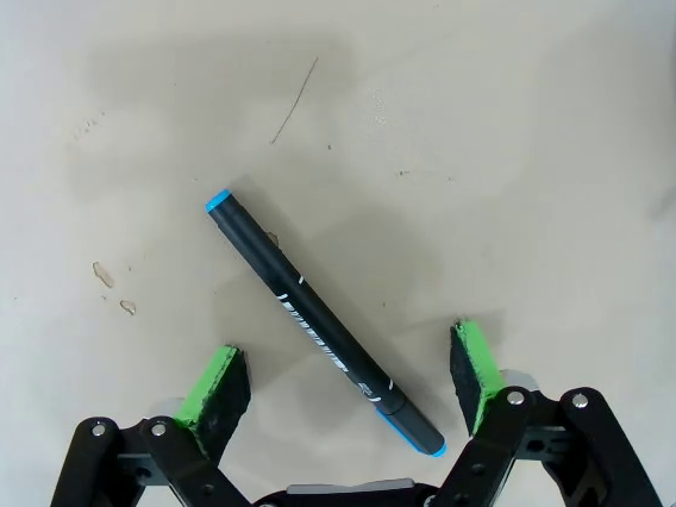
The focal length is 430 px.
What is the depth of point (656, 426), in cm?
18.2
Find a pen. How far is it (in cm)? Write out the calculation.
Location: (323, 337)
Edges: (312, 339), (336, 318)
Apparent size = √((336 - 312)² + (339 - 318)²) = 32 px
True size ≈ 1.0 cm
Distance = focal length · true size / apparent size = 430 · 1.0 / 32 = 13.4 cm
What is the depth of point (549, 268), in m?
0.142
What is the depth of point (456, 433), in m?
0.163
